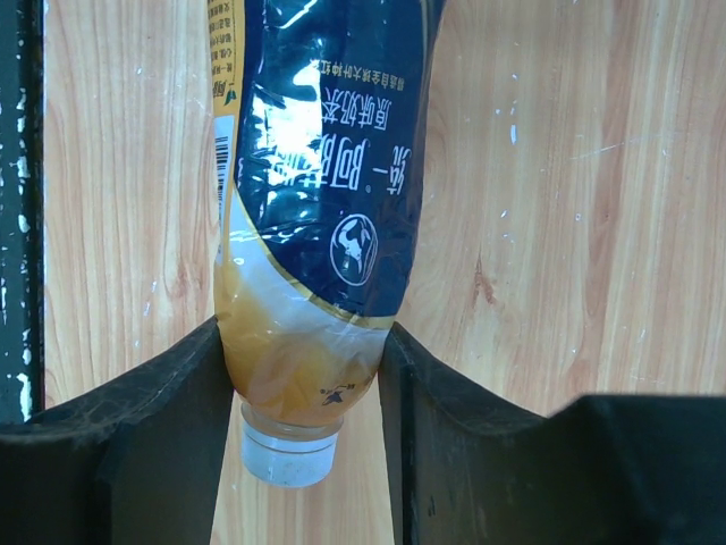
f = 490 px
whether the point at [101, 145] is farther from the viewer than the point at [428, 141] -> no
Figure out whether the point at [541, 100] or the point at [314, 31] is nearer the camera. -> the point at [314, 31]
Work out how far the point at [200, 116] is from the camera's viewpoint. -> 0.206 meters
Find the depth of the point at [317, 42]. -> 0.106 meters
